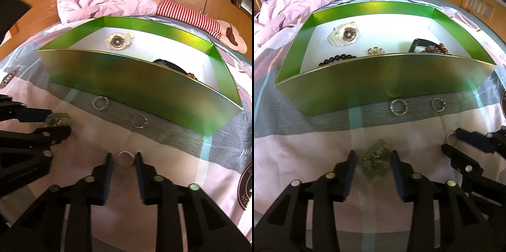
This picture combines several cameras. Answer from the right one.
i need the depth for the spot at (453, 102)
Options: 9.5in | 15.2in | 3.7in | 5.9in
5.9in
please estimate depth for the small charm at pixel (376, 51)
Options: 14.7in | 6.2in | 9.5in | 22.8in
6.2in
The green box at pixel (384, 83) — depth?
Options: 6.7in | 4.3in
4.3in
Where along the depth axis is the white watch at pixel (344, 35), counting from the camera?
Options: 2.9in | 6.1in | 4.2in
6.1in
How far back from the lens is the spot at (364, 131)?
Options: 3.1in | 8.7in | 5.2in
5.2in
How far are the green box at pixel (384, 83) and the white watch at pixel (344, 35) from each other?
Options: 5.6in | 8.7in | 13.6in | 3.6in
5.6in
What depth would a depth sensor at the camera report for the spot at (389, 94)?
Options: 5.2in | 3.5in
5.2in
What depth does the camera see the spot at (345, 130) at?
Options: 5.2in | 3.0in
5.2in
